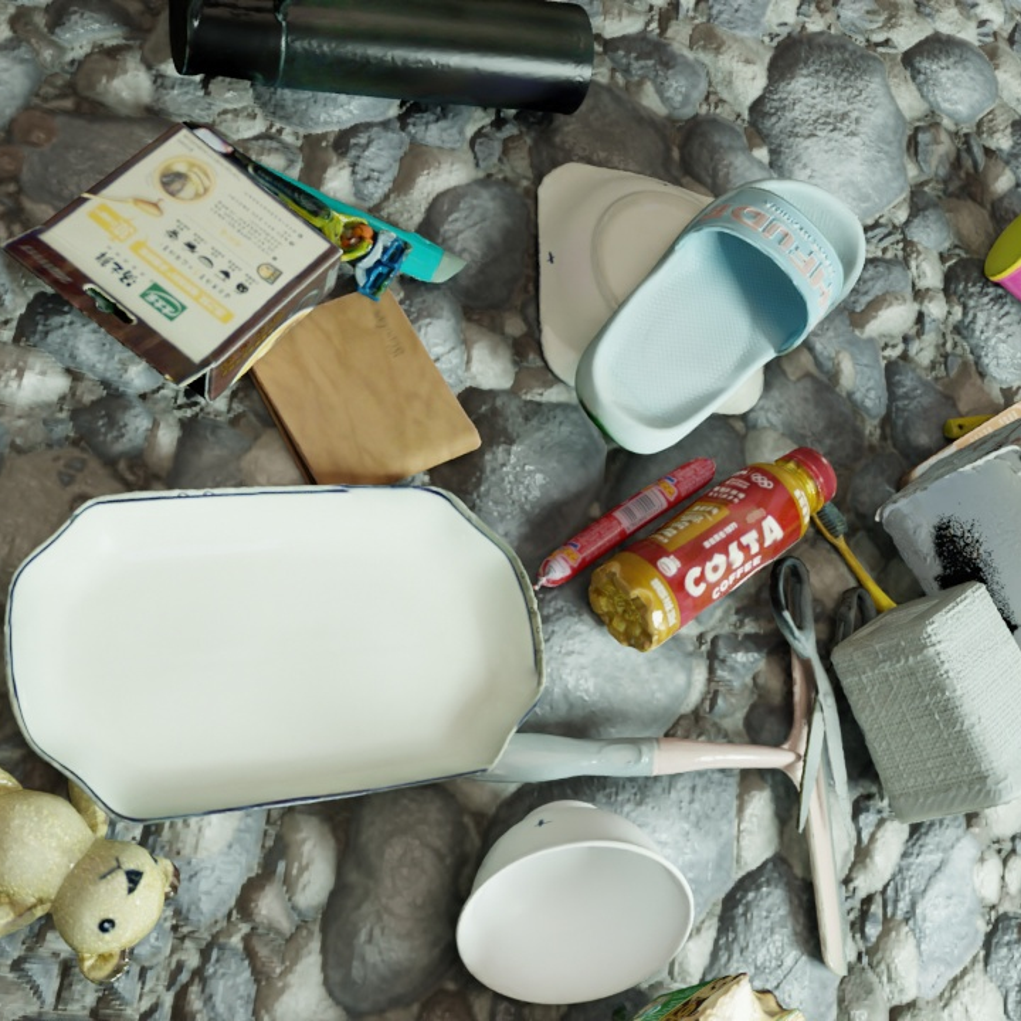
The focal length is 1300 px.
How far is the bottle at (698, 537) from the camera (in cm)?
78.1
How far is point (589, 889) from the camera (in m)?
0.63
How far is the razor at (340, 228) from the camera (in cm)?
72.9
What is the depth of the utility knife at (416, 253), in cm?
75.6
